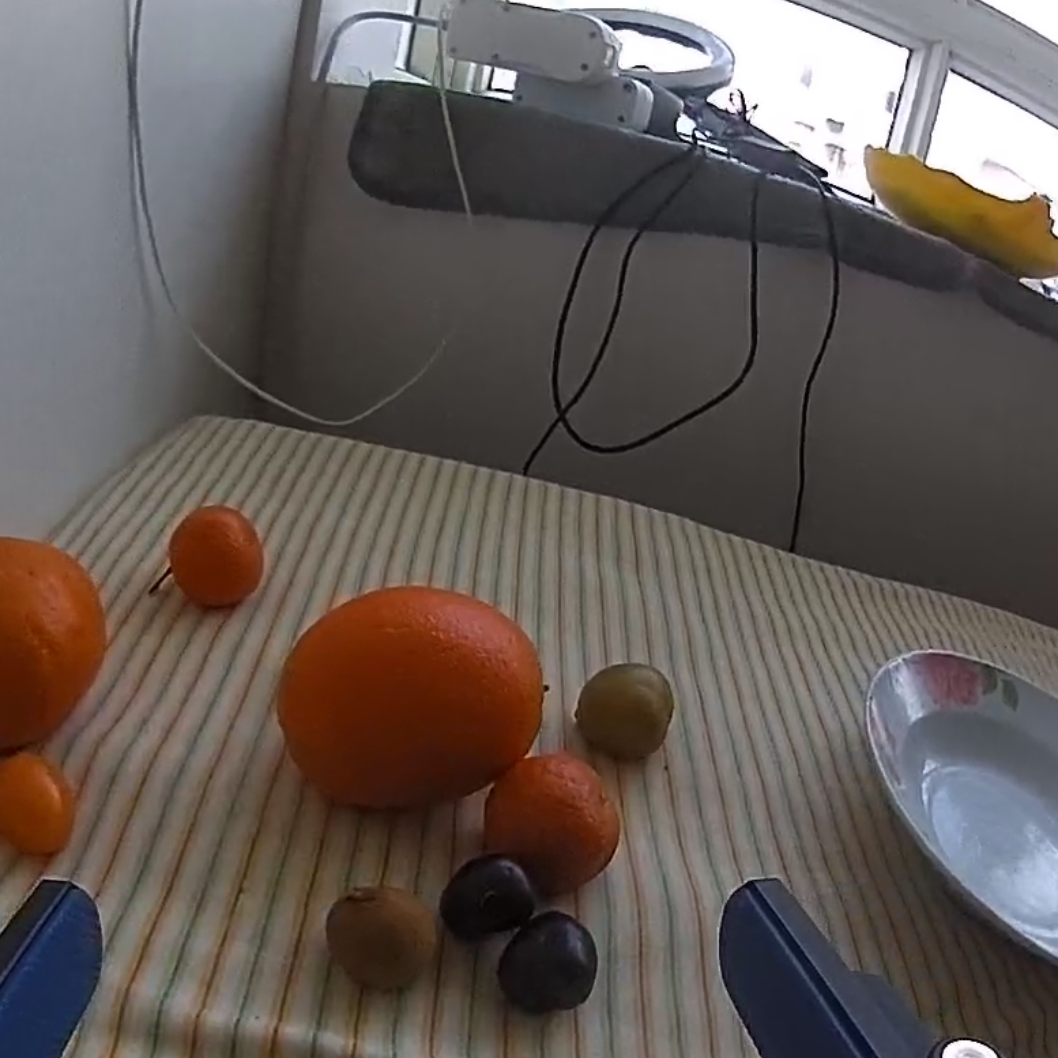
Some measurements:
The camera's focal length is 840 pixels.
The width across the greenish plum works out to 1.3 in.
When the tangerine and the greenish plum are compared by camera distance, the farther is the greenish plum.
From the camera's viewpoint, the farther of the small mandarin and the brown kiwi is the small mandarin.
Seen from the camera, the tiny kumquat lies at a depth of 8.0 in.
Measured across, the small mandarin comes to 1.4 in.
